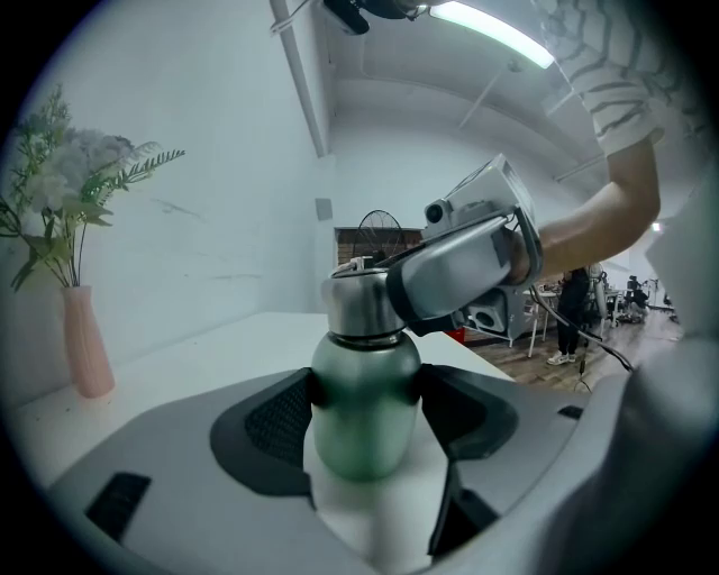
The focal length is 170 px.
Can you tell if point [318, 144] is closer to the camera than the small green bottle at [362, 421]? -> Nope
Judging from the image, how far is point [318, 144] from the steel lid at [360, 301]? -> Around 182.8 cm
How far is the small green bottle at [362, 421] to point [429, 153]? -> Around 243.1 cm
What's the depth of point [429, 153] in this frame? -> Around 164.3 cm
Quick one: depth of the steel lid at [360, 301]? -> Around 6.8 cm
